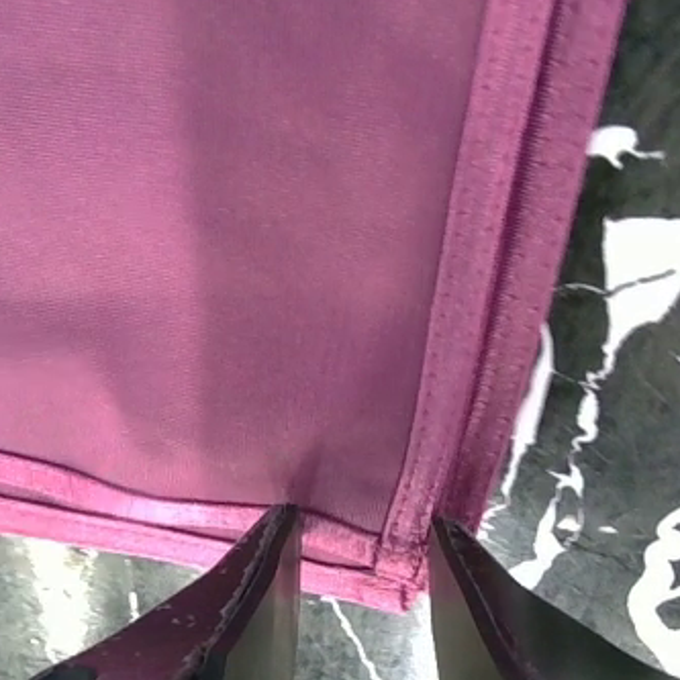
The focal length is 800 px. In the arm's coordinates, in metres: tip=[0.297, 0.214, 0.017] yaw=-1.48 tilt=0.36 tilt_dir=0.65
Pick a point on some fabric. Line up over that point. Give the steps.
Fabric: at (127, 239)
Going straight down, the gripper lands at: (361, 516)
Offset right in the image ~ -0.038 m
Offset up in the image ~ 0.054 m
Image right, in the arm's axes = (cos(yaw), sin(yaw)) = (cos(-1.48), sin(-1.48)) = (0.091, -0.996)
Image up, in the arm's axes = (-sin(yaw), cos(yaw)) = (0.996, 0.091)
Move = offset right * image right + offset up * image up = -0.038 * (0.091, -0.996) + 0.054 * (0.996, 0.091) = (0.050, 0.043) m
Target = tip + move = (0.297, 0.214) + (0.050, 0.043) = (0.347, 0.257) m
Length of the move = sqrt(0.050**2 + 0.043**2) = 0.066 m
Already lined up (within 0.02 m)? 0.066 >= 0.02, so no
